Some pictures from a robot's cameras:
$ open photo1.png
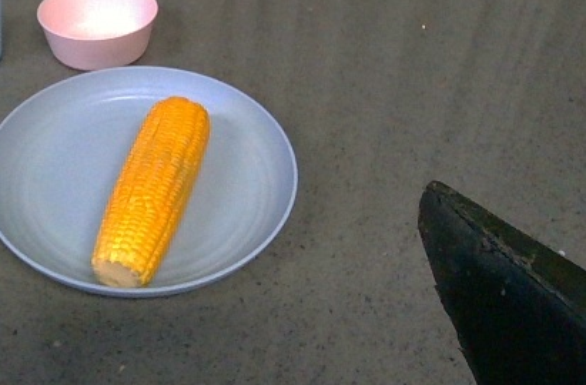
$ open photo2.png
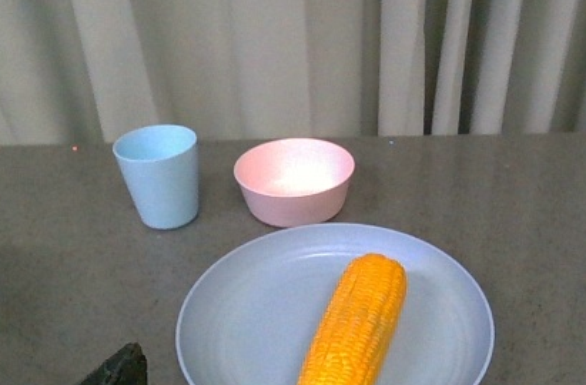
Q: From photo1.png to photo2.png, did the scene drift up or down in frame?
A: Down.
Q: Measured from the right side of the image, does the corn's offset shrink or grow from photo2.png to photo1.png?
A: Grow.
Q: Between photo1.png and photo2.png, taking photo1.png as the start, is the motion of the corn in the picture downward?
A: Yes.
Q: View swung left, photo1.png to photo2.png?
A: Yes.
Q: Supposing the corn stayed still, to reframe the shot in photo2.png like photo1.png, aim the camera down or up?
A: Down.
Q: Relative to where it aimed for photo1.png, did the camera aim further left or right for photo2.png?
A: Left.
